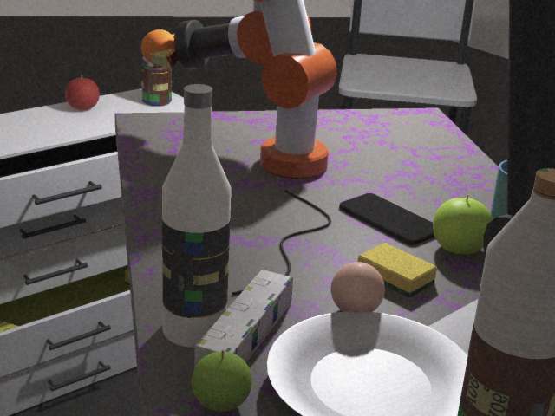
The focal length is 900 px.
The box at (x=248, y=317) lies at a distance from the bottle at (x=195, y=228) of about 13.2 cm.
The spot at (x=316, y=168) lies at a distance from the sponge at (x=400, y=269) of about 35.6 cm.
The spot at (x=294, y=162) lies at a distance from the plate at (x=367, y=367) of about 52.5 cm.
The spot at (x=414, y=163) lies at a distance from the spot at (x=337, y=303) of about 53.9 cm.
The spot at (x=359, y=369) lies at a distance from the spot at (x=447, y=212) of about 32.9 cm.
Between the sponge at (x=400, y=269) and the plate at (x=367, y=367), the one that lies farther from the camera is the sponge.
